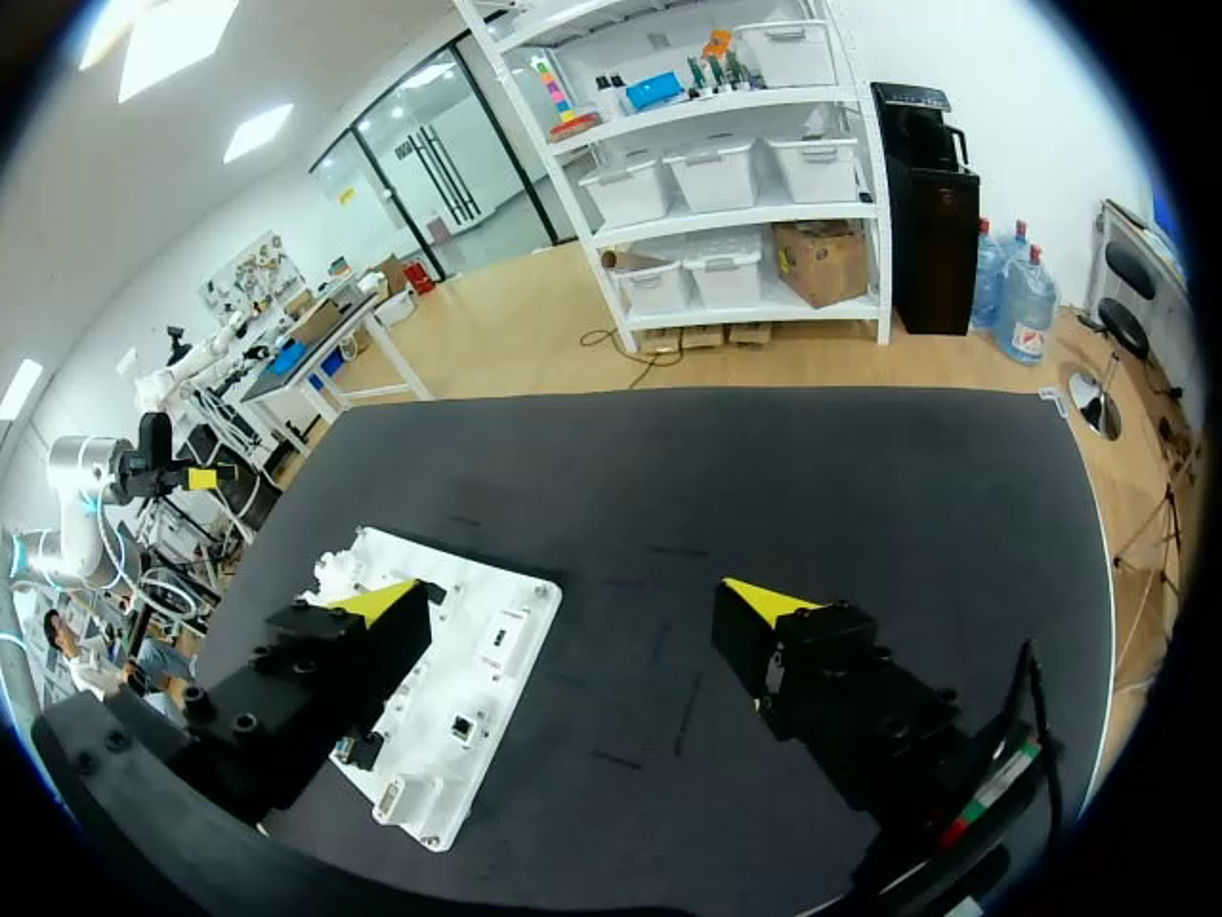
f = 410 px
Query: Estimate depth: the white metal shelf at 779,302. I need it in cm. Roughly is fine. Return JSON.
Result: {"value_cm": 132}
